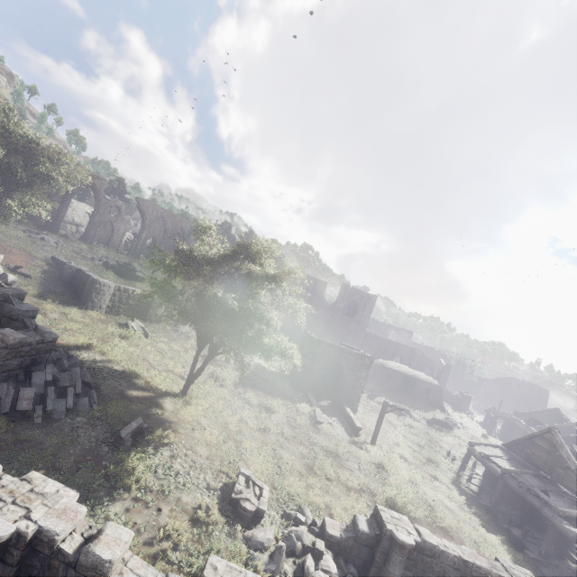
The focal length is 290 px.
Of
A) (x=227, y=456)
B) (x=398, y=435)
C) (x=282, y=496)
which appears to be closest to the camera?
(x=282, y=496)

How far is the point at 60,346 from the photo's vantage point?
49.5ft

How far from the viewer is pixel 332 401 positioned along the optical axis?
91.1 feet

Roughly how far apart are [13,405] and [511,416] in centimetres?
5309

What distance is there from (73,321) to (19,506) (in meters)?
15.2

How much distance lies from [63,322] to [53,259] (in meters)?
13.7

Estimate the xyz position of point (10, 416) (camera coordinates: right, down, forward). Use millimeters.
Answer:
(-9437, 4329, 9789)

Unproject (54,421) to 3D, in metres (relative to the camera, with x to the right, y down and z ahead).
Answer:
(-8.46, 4.81, 10.43)

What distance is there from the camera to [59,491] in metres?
6.62

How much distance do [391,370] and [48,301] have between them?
121 feet

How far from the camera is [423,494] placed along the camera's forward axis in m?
16.1

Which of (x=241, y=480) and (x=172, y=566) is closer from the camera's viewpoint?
(x=172, y=566)

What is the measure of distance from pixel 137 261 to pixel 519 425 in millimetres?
58073

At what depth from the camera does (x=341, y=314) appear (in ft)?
153

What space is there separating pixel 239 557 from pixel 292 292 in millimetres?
12555

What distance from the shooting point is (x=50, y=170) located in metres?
17.2

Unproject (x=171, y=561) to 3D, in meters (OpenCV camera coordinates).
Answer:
(-3.12, 7.30, 7.72)

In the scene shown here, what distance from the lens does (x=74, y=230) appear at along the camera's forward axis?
1998 inches

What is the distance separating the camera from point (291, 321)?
4494 centimetres

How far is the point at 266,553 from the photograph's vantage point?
9.08m

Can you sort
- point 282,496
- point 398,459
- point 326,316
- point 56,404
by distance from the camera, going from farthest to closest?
point 326,316 > point 398,459 > point 282,496 > point 56,404

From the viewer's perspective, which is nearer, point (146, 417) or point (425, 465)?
point (146, 417)
